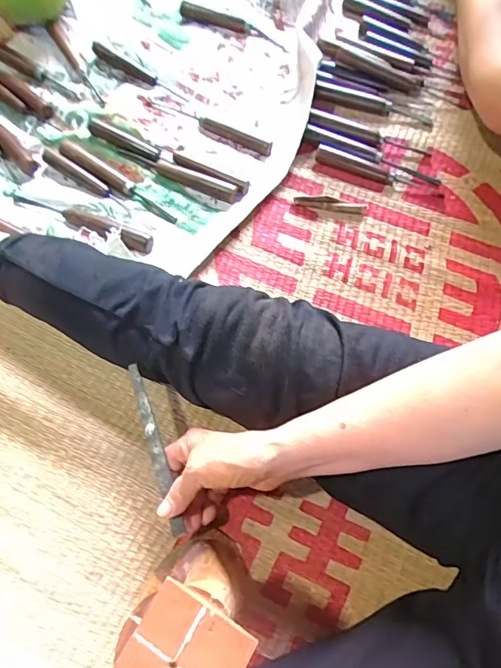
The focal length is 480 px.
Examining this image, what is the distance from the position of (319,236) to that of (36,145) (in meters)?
0.381

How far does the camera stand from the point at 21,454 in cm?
48.9

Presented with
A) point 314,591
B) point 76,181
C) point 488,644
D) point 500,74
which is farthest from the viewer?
point 76,181

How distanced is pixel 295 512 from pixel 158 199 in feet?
1.299

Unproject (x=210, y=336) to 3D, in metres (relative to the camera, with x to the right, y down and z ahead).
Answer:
(-0.036, 0.002, 0.419)

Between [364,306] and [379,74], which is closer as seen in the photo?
[364,306]

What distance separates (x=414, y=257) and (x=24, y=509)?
1.664ft

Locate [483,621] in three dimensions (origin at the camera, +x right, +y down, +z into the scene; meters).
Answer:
(0.165, 0.203, 0.336)

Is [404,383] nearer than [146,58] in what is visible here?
Yes

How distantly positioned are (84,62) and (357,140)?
0.390 meters

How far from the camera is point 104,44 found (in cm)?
66.3

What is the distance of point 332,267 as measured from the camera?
1.861 feet

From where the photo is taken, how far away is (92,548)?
1.515ft

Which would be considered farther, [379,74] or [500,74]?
[379,74]

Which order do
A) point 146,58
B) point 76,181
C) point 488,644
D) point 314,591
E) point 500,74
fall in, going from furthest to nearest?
point 146,58, point 76,181, point 500,74, point 314,591, point 488,644

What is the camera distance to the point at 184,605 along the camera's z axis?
0.976ft

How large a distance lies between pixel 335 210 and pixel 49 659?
55.4 centimetres

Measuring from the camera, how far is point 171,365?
0.435 m

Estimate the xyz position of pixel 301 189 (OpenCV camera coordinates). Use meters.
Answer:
(0.065, -0.184, 0.606)

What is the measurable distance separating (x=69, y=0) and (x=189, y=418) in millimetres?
618

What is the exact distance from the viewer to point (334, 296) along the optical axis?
0.557 meters

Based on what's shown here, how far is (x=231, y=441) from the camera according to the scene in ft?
1.323

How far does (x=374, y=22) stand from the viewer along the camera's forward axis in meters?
0.672
